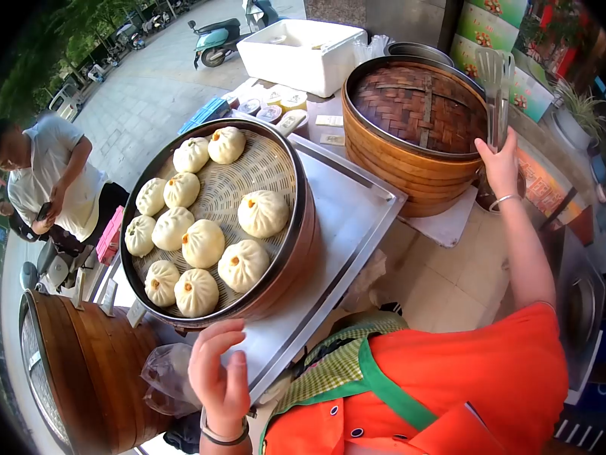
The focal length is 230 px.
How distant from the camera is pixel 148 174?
0.44 meters

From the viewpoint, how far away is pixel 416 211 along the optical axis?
23.70 inches

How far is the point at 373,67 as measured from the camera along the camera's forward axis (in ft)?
1.72

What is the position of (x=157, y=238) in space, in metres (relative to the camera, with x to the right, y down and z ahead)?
(-0.270, 0.018, 0.369)

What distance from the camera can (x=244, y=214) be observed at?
0.35 meters

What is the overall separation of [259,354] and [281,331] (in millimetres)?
75

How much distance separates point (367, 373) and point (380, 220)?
1.207 feet

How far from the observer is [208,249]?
0.35 metres

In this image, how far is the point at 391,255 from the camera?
132.9 centimetres

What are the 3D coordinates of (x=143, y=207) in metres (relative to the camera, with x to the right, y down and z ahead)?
(-0.344, -0.045, 0.412)

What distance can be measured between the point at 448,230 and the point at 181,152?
2.353 ft

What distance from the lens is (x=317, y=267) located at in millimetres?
527

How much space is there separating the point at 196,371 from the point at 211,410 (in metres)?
0.05

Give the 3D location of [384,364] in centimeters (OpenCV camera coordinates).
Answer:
(8.3, 14.2, 20.1)

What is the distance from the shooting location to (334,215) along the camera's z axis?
54.1cm

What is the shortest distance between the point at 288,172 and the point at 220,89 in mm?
2978

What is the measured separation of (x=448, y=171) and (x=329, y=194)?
0.28m

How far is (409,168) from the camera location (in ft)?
1.43
